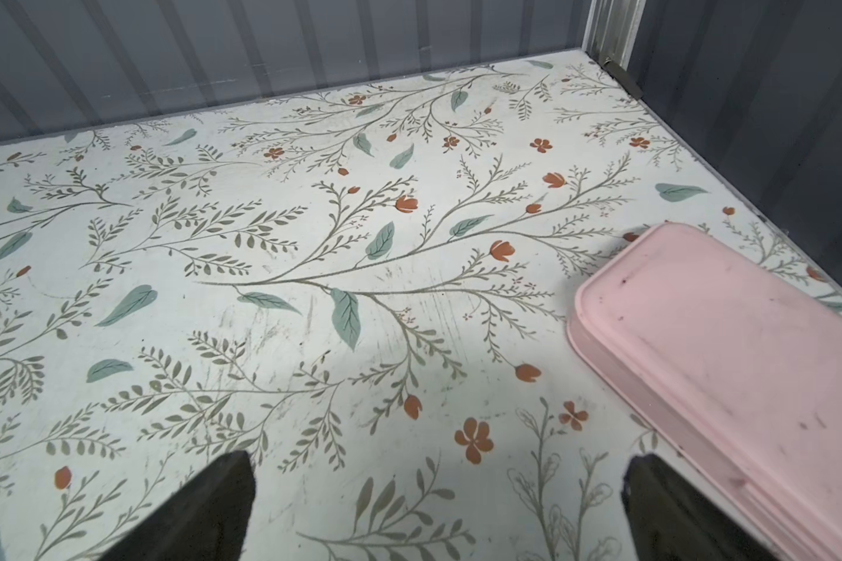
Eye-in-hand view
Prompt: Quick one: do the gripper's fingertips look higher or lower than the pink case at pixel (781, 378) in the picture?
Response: lower

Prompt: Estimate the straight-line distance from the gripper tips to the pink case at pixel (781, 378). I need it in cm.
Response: ~15.1 cm

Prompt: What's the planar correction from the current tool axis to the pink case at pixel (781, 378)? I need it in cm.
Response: 13.6 cm to the right and 2.7 cm down

